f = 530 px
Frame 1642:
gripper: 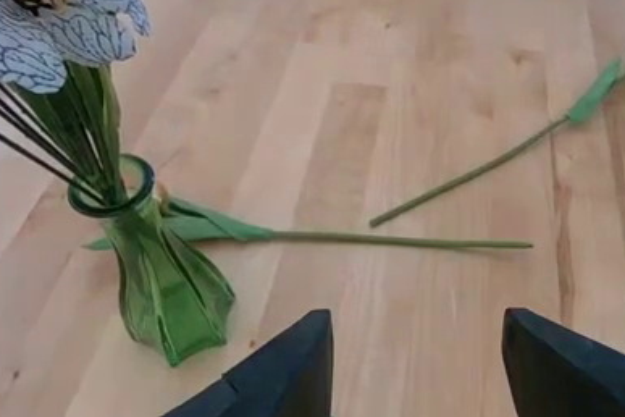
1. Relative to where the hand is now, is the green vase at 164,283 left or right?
left
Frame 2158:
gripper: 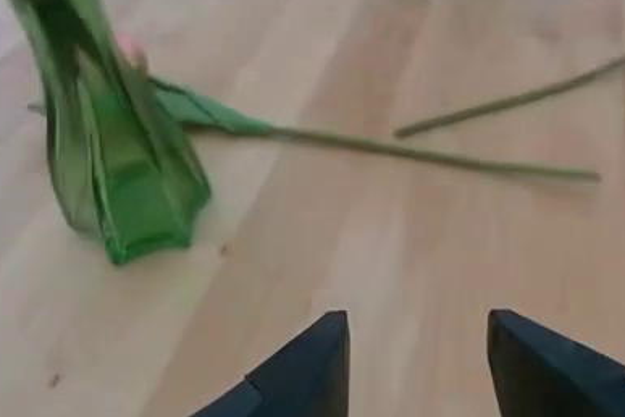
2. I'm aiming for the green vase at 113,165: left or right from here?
left
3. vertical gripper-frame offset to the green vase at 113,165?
up 0.6 inches
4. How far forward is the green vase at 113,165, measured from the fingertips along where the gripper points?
4.3 inches
